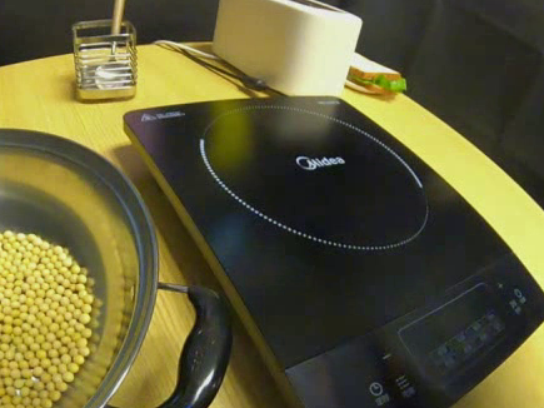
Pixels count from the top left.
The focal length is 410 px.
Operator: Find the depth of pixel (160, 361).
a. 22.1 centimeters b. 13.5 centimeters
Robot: a
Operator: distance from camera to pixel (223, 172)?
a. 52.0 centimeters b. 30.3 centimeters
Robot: b
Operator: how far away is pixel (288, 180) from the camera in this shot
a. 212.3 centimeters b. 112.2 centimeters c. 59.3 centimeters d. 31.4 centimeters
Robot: d
